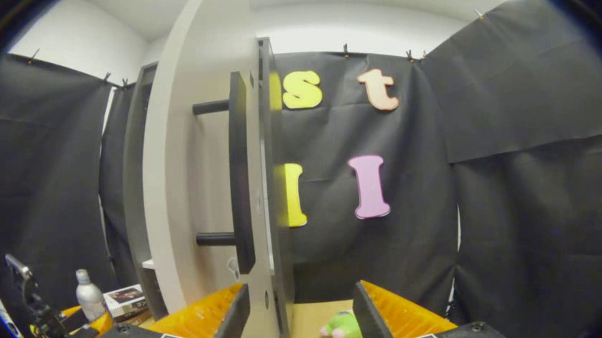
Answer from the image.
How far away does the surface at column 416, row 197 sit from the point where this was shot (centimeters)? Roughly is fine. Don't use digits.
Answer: Eighty-two centimetres
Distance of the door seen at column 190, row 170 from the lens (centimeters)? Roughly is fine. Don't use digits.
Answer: Twelve centimetres
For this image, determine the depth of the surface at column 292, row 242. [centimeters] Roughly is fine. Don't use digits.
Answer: Eighty centimetres
